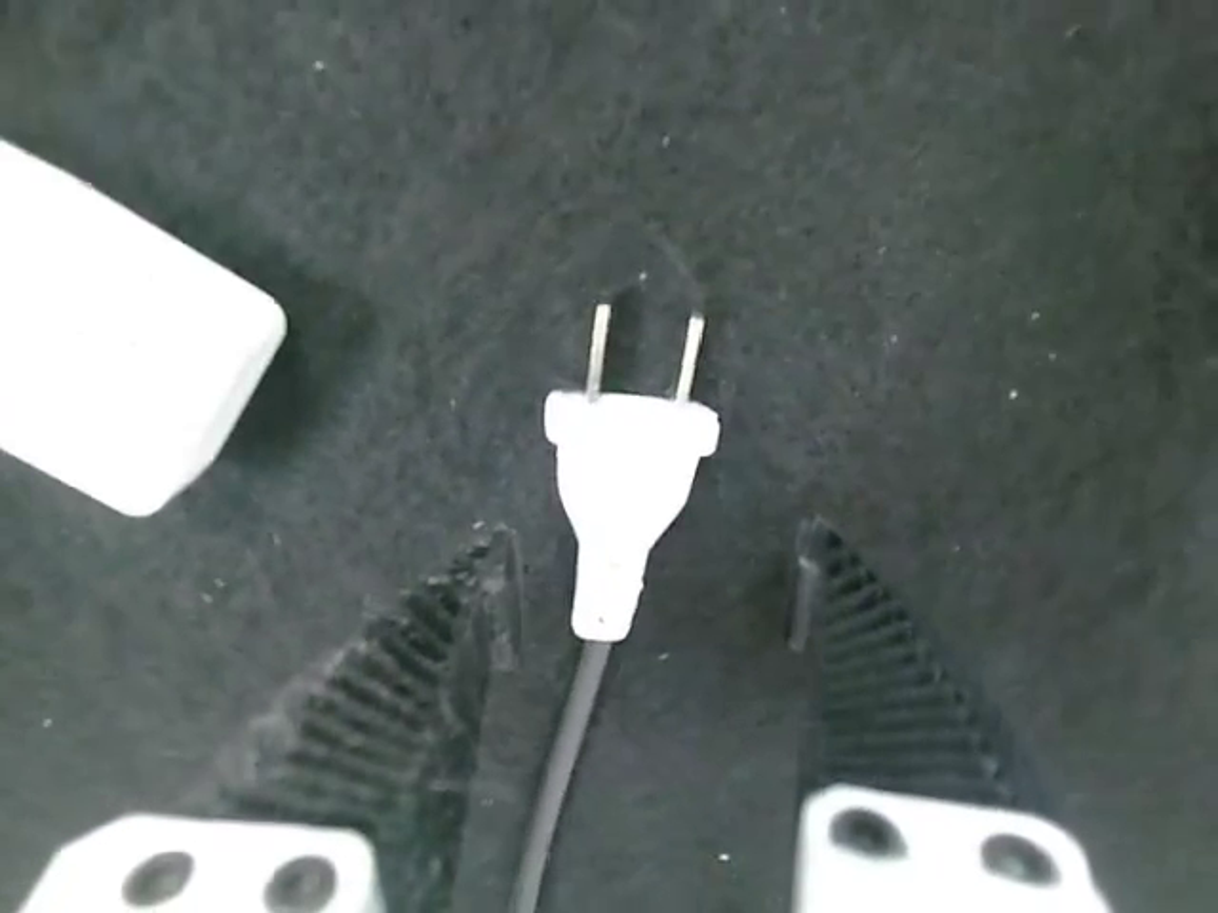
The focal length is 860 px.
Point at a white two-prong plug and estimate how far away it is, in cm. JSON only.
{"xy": [632, 451], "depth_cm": 12.1}
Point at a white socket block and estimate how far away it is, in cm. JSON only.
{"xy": [137, 350], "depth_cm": 10.7}
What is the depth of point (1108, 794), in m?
0.162
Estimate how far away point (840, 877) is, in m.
0.071
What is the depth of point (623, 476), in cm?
12.2
